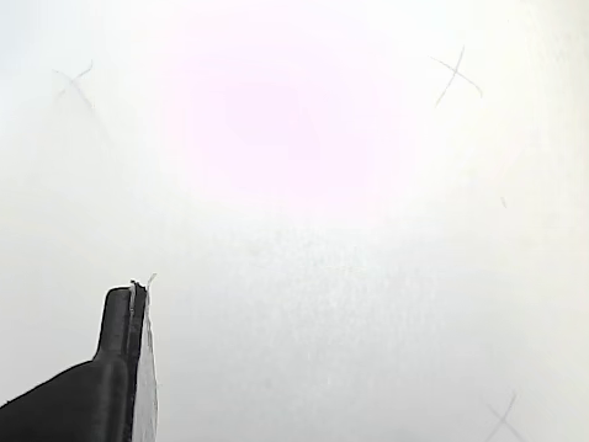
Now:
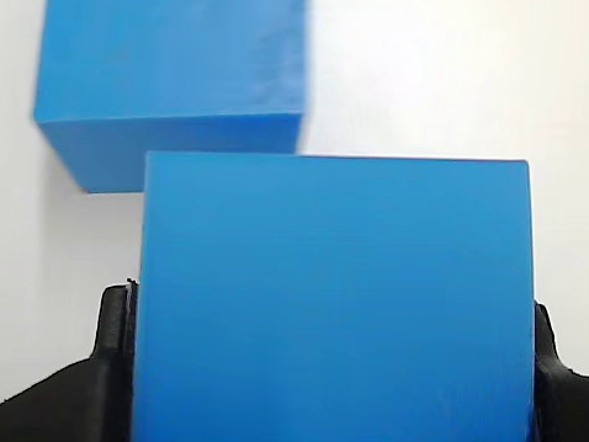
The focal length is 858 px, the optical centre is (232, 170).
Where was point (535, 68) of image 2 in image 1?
out of view
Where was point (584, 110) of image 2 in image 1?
out of view
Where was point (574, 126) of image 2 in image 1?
out of view
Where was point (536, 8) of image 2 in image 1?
out of view
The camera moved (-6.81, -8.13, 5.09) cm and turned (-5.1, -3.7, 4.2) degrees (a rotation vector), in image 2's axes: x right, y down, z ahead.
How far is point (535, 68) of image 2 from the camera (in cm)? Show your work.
Same point in image 1: out of view, so can't triangulate
Depth ~ 19.1 cm
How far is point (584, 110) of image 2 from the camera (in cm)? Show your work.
Same point in image 1: out of view, so can't triangulate
Depth ~ 18.8 cm
